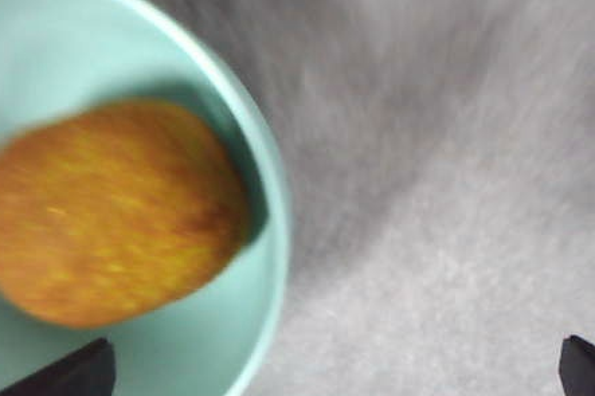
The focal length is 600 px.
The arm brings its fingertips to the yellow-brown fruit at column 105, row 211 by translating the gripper 6 cm to the left, 2 cm up and 3 cm forward.
